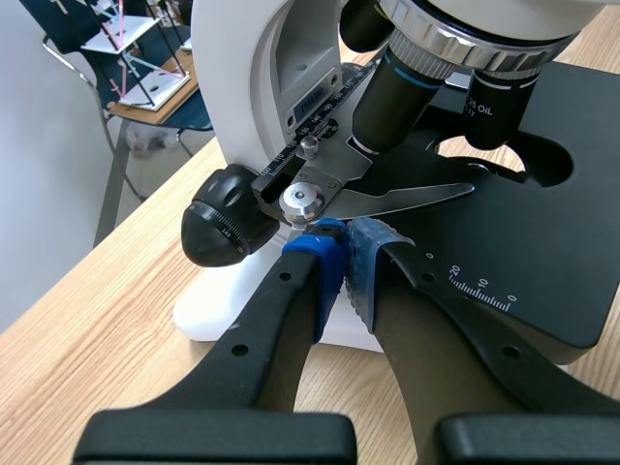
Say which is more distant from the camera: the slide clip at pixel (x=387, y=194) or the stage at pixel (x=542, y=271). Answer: The slide clip
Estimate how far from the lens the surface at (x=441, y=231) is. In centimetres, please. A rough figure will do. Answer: 14 cm
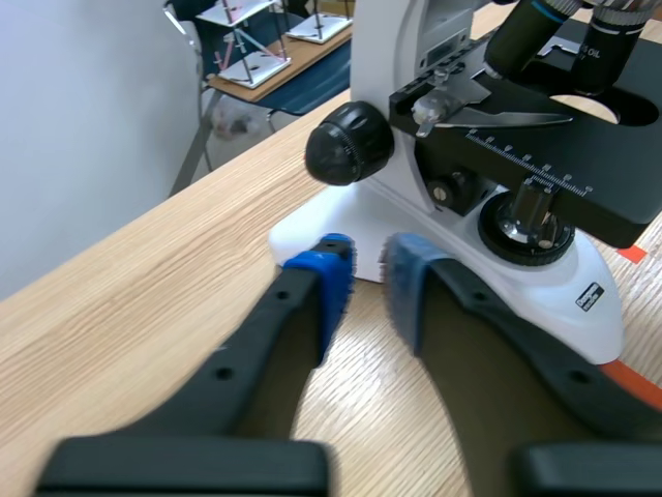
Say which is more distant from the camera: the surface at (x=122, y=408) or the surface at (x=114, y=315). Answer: The surface at (x=114, y=315)
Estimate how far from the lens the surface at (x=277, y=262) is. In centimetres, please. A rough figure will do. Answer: 37 cm
